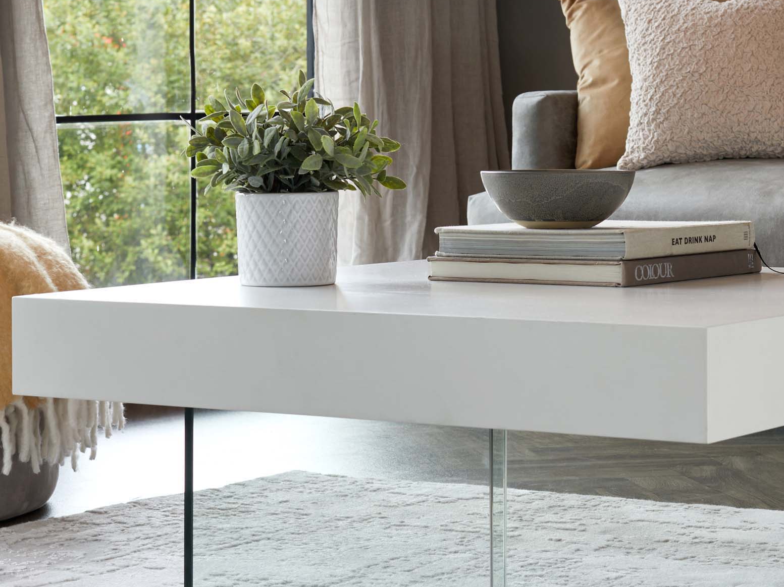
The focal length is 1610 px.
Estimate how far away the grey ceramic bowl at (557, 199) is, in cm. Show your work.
Edges: (482, 183), (632, 183)
Physical size ≈ 17.4 cm
Size in pixels = 632 - 482 = 150 px
Distance from the camera = focal length * physical size / size in pixels = 1610 * 17.4 / 150 = 186.8 cm
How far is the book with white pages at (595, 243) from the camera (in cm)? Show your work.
Edges: (438, 241), (753, 241)
Physical size ≈ 35.0 cm
Size in pixels = 753 - 438 = 315 px
Distance from the camera = focal length * physical size / size in pixels = 1610 * 35.0 / 315 = 178.9 cm
